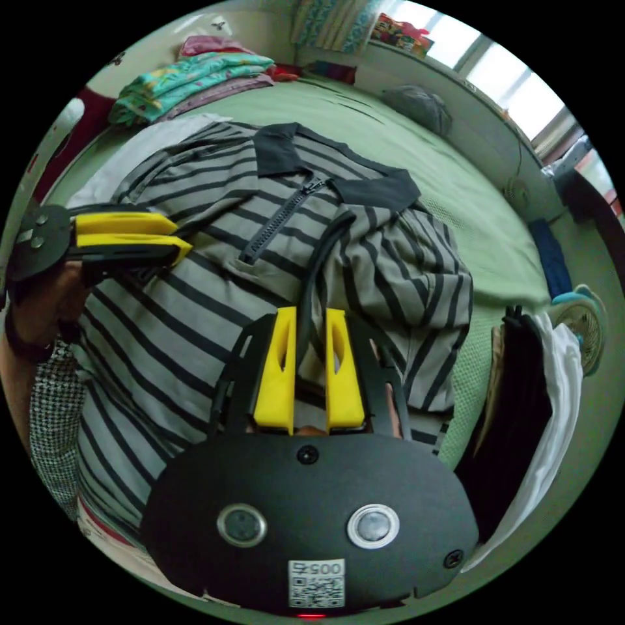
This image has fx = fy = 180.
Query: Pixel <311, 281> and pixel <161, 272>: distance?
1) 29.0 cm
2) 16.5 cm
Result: 2
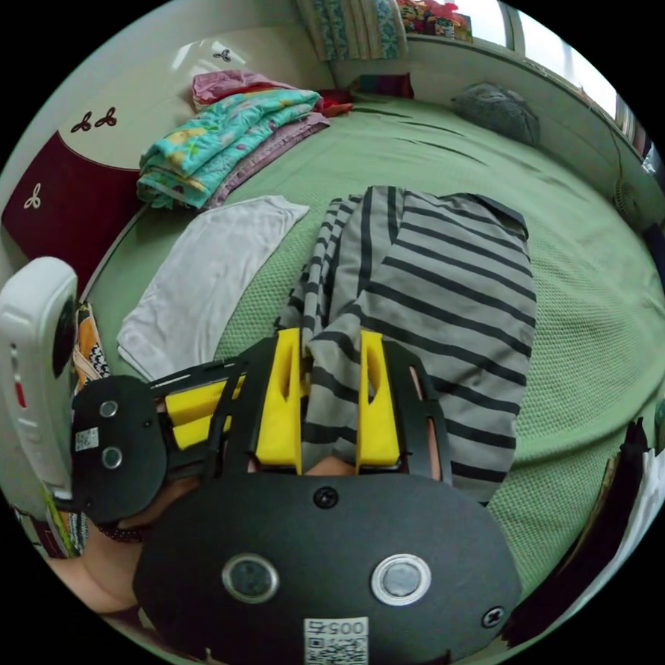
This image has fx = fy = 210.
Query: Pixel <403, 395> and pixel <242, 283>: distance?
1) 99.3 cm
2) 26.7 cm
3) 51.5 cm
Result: 2
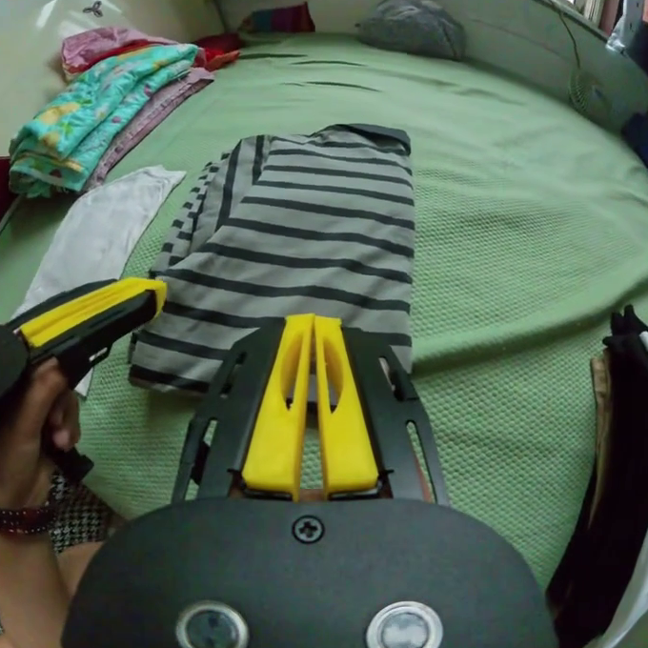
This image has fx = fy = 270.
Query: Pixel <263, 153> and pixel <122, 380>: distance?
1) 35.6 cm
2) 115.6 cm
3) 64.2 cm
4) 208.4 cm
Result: 1
